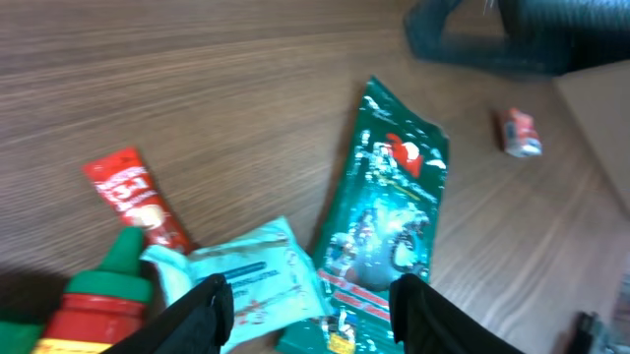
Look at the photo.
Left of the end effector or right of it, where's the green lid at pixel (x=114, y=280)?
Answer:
Left
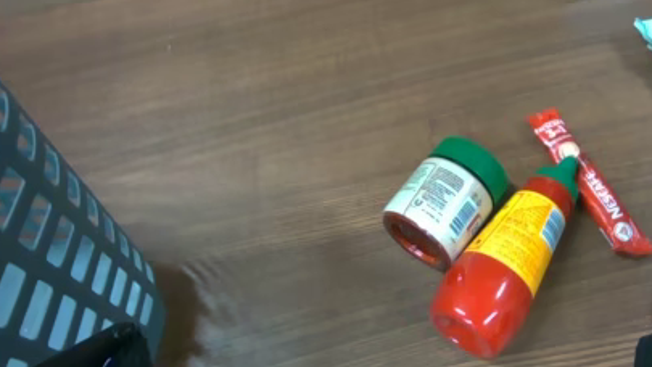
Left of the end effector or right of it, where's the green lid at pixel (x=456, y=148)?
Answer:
Right
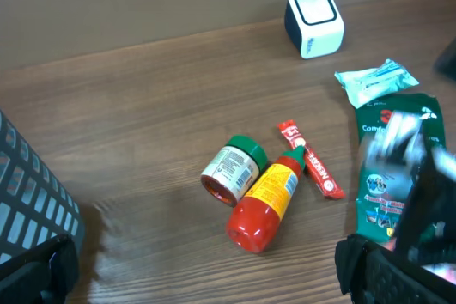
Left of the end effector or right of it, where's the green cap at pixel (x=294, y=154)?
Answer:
Right
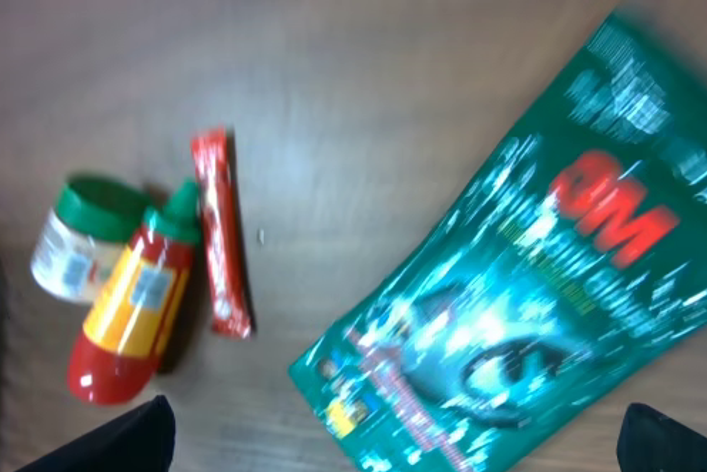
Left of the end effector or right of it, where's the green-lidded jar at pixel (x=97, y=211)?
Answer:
Left
